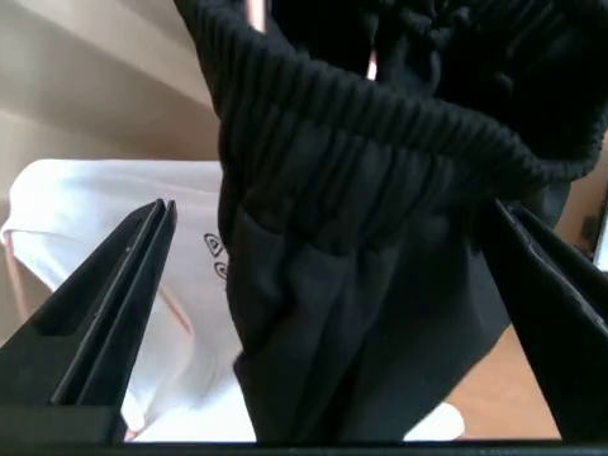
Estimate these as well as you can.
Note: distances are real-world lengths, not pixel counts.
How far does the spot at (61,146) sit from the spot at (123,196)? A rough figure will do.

Approx. 16 centimetres.

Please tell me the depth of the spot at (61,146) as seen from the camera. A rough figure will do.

Approx. 50 centimetres.

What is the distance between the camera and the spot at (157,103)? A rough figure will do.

Approx. 63 centimetres.

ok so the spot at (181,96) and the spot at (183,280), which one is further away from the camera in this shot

The spot at (181,96).

